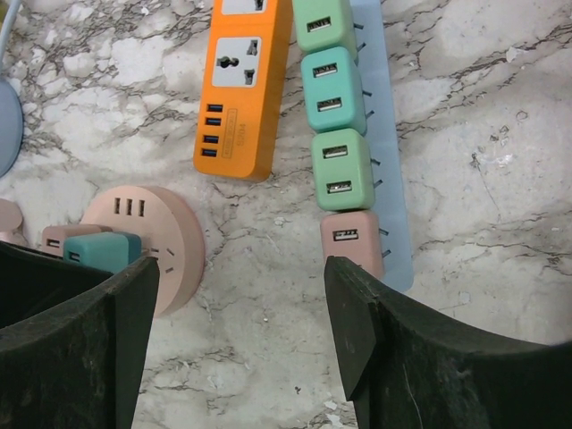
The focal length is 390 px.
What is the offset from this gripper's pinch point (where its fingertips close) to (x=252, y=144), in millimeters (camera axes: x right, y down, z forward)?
(-6, -66, 110)

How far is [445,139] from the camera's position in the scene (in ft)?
0.821

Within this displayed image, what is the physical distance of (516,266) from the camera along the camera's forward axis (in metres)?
0.238

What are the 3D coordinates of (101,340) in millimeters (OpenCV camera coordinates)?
(-45, 31, 90)

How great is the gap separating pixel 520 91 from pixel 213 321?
260 millimetres

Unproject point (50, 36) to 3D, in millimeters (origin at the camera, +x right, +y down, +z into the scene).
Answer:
(-228, -173, 358)

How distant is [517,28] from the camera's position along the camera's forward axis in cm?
23.8

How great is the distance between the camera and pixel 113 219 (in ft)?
0.980

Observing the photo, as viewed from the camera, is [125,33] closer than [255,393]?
No

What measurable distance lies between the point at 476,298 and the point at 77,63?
0.380 metres

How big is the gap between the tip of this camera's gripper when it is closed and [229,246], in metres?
0.153

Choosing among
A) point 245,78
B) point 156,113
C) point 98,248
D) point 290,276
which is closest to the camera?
point 98,248

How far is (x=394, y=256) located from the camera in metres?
0.233

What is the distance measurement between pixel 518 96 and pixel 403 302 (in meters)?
0.199

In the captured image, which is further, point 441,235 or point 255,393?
point 255,393

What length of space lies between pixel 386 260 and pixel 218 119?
146mm

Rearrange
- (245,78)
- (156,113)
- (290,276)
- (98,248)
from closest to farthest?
(98,248) < (245,78) < (290,276) < (156,113)

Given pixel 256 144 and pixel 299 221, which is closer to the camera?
pixel 256 144

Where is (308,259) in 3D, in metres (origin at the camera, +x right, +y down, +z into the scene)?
(0.016, 0.032, 0.278)

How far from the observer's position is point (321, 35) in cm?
19.9

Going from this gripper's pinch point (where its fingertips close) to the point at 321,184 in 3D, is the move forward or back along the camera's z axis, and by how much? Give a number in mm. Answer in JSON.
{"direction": "forward", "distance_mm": 52}

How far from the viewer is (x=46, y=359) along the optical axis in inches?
2.58

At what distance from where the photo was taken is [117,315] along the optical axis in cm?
10.1

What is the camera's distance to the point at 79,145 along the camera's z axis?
1.138 feet

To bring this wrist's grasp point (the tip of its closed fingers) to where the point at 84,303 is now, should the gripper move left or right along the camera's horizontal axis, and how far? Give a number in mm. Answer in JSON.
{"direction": "left", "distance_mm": 34}

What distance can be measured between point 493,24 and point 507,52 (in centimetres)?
1.9

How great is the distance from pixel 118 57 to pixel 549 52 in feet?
1.047
